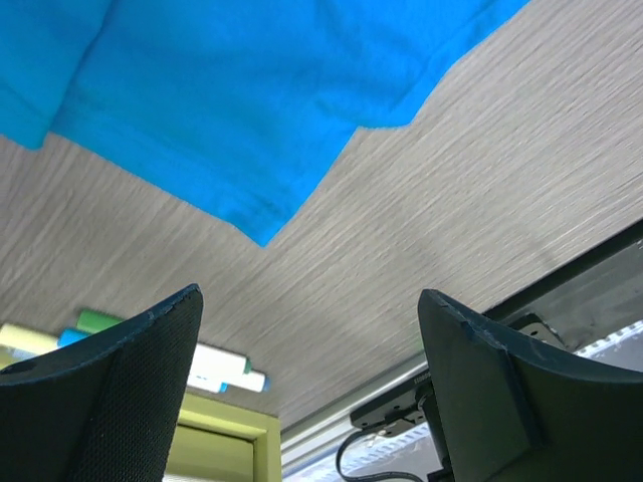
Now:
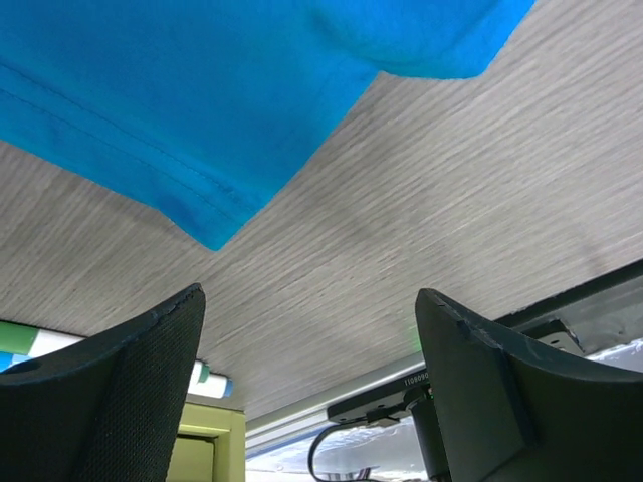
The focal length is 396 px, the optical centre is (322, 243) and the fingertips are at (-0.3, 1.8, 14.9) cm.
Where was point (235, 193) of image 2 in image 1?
[274, 207]
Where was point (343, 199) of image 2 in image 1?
[344, 211]
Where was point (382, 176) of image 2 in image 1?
[368, 193]
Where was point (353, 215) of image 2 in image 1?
[352, 222]
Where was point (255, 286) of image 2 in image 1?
[287, 283]
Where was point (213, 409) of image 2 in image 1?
[252, 412]
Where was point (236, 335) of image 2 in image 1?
[273, 330]
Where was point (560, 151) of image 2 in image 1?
[485, 169]
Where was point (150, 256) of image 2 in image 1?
[215, 259]
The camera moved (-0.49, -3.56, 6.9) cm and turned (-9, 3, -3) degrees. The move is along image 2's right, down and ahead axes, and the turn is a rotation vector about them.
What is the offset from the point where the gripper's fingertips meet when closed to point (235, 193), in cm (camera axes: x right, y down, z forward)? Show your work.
Match in image 1: (274, 207)
Lens distortion: small
With the camera's turn undone = (274, 207) rotated by (9, -3, 3) degrees = (255, 139)
Parallax in y = 139 - 193 = -54 px
Pixels from centre = 139 - 243 = -104 px
Depth = (focal length × move down - pixels from centre × move ahead) / parallax = (396 × (-3.56) - (-104) × 6.9) / (-54) = (-1409.76 - (-717.6)) / (-54) = -692.16 / (-54) = 12.8 cm
Right of the camera = (x - centre x) × depth / focal length = (235 - 322) × 12.8 / 396 = -2.8 cm
Down from the camera = (y - centre y) × depth / focal length = (193 - 243) × 12.8 / 396 = -1.6 cm
Offset = (right, down, depth) - fingertips = (-2.8, -1.6, 12.8) - (-0.3, 1.8, 14.9) = (-2.5, -3.4, -2.1) cm
Between the fingers? no
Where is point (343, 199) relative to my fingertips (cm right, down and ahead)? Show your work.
Match in image 1: (344, 211)
Lens distortion: small
With the camera's turn undone = (344, 211) rotated by (9, -3, 3) degrees = (327, 148)
Parallax in y = 148 - 199 = -51 px
Pixels from centre = 148 - 243 = -95 px
Depth = (focal length × move down - pixels from centre × move ahead) / parallax = (396 × (-3.56) - (-95) × 6.9) / (-51) = (-1409.76 - (-655.5)) / (-51) = -754.26 / (-51) = 14.8 cm
Right of the camera = (x - centre x) × depth / focal length = (343 - 322) × 14.8 / 396 = 0.8 cm
Down from the camera = (y - centre y) × depth / focal length = (199 - 243) × 14.8 / 396 = -1.6 cm
Offset = (right, down, depth) - fingertips = (0.8, -1.6, 14.8) - (-0.3, 1.8, 14.9) = (1.1, -3.4, -0.1) cm
Between the fingers? no
